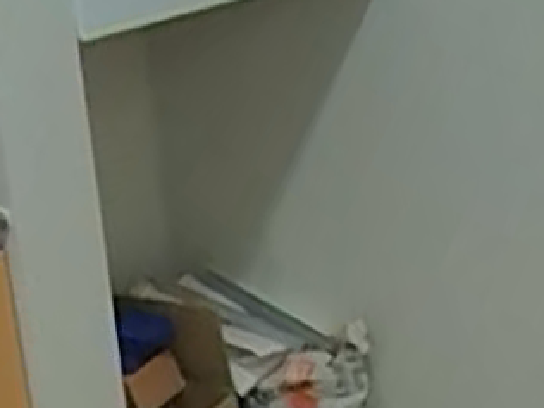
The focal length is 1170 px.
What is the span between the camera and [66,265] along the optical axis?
1.44 meters

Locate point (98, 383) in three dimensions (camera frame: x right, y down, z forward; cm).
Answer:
(-23.0, 23.9, 155.1)

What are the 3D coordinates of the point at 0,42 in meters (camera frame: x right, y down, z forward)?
(-0.311, -0.186, 1.335)

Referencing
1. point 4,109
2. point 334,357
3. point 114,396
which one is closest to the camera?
point 4,109

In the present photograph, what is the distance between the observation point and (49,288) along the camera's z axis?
1.43 m

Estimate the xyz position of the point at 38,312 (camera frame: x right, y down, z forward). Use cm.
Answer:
(-28.9, 13.4, 143.9)

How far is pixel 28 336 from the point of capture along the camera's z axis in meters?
1.44

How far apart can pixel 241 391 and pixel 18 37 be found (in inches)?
36.51

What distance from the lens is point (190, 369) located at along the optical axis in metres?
2.01

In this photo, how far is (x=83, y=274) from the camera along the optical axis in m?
1.46

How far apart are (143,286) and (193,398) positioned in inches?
9.80

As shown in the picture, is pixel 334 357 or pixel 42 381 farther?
pixel 334 357

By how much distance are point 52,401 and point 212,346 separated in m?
0.54

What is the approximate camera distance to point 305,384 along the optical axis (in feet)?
6.61

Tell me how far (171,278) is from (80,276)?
0.71 metres

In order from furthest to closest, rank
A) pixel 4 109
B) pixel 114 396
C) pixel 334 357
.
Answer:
pixel 334 357 > pixel 114 396 > pixel 4 109

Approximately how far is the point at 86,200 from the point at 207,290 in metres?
0.72

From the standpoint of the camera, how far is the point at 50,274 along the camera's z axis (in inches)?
56.07

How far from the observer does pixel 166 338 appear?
202.5 centimetres

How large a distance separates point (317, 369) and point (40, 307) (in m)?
0.68

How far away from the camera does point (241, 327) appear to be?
2096mm

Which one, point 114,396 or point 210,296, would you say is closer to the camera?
point 114,396
